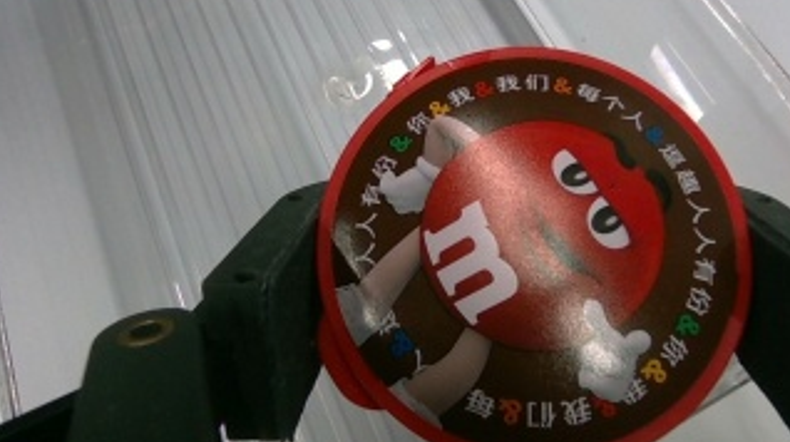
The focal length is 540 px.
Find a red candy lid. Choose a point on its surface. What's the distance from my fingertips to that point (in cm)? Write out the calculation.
Where the fingertips would meet: at (516, 212), depth ≈ 11.2 cm
Red candy lid: at (535, 271), depth ≈ 7.3 cm
Ahead = object depth - fingertip depth = 7.3 - 11.2 = -3.9 cm
Right of the fingertips ≈ 0.0 cm
Down from the fingertips ≈ 0.6 cm
Straight-line distance = sqrt(ahead^2 + right^2 + down^2) = sqrt((-3.9)^2 + 0.0^2 + 0.6^2) = 3.9 cm
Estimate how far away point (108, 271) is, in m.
0.17
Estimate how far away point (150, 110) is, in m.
0.19
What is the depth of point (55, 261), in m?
0.17
